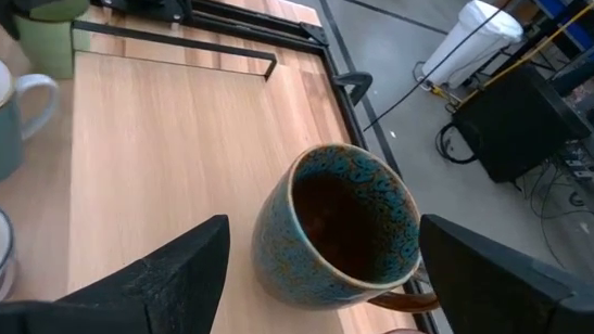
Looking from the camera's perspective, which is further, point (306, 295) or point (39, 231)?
point (39, 231)

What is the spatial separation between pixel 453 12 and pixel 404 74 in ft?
6.111

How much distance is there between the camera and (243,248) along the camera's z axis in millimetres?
298

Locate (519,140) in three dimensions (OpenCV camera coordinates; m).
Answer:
(1.386, -0.166, 2.189)

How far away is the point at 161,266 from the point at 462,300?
0.229ft

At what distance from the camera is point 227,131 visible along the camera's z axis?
1.177 ft

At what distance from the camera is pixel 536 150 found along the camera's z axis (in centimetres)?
214.7

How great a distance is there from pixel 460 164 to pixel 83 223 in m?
2.430

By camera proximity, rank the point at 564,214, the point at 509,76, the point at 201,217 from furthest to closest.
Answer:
the point at 564,214
the point at 509,76
the point at 201,217

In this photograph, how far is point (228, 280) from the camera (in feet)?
0.913

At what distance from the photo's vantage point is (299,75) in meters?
0.708

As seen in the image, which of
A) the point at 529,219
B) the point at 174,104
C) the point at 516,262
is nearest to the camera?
the point at 516,262

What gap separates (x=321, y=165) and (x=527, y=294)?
0.190 metres

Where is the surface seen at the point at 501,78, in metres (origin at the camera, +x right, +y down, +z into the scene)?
(1.275, -0.553, 2.196)

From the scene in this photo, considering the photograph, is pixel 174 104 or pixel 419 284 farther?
pixel 419 284

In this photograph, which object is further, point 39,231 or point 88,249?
point 39,231

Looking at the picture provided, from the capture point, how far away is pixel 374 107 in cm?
229.6

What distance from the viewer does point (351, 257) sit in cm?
27.9

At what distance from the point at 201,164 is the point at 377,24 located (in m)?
3.052

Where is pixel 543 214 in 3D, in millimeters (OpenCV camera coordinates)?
(1700, 326, 2419)

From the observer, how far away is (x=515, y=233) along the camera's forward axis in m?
2.183

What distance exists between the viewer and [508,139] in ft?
7.327

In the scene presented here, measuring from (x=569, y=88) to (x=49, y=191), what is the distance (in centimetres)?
323.9
